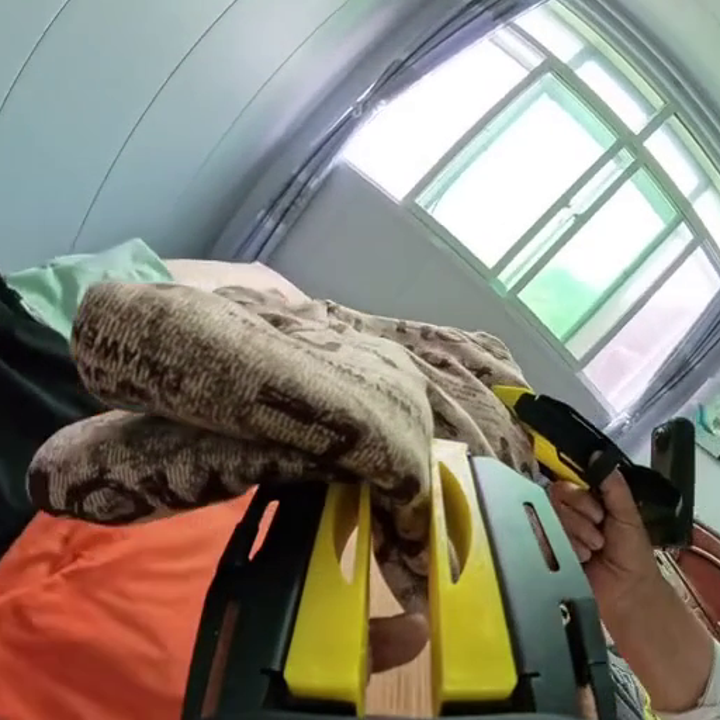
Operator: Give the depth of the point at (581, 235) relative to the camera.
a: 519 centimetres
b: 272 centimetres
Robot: b
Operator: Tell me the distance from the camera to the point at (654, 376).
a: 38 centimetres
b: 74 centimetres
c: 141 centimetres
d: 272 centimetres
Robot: d
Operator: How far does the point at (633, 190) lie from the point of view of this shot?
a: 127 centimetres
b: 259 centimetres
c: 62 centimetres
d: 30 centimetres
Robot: b
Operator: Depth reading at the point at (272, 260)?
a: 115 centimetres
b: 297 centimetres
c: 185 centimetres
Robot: b
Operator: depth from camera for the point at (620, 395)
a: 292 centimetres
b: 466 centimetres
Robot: a
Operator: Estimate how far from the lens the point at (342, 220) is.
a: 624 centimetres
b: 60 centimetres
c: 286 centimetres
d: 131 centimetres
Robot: c
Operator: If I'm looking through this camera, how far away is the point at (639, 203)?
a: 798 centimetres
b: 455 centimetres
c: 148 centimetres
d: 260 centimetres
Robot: d
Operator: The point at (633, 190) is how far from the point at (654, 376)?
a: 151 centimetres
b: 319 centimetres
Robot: a
